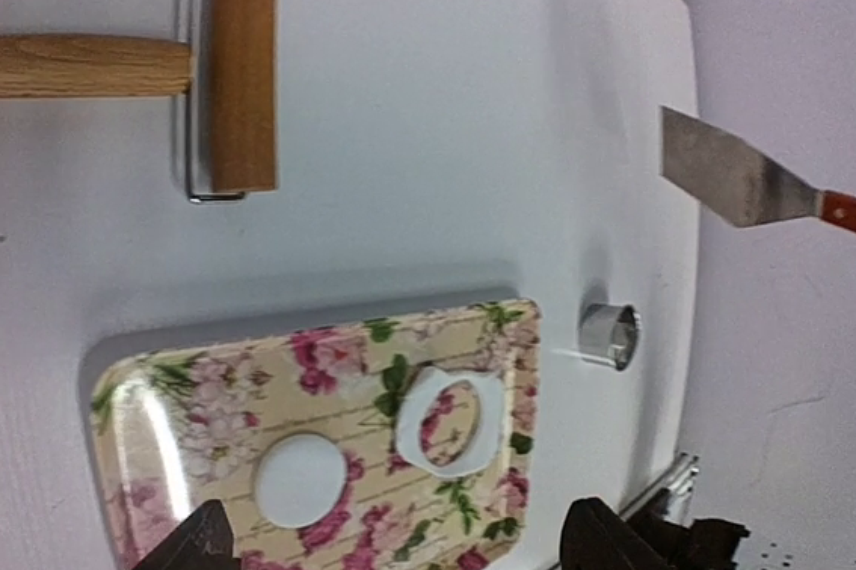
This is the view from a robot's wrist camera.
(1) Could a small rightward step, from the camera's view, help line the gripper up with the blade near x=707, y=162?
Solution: yes
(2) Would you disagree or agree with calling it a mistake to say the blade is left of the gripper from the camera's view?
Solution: agree
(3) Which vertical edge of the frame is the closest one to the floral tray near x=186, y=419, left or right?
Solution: left
